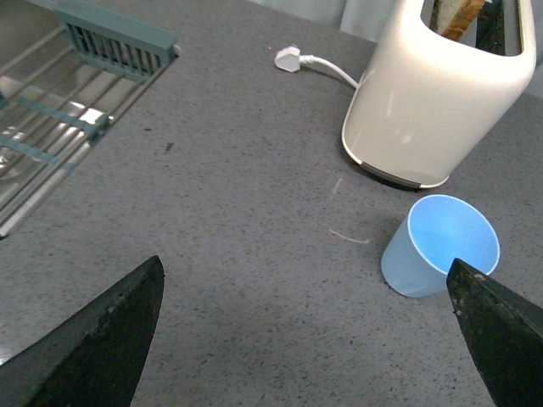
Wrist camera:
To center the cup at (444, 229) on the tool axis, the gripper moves 15.2 cm to the right and 10.7 cm down.
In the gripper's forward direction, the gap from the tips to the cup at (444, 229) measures 18.3 cm.
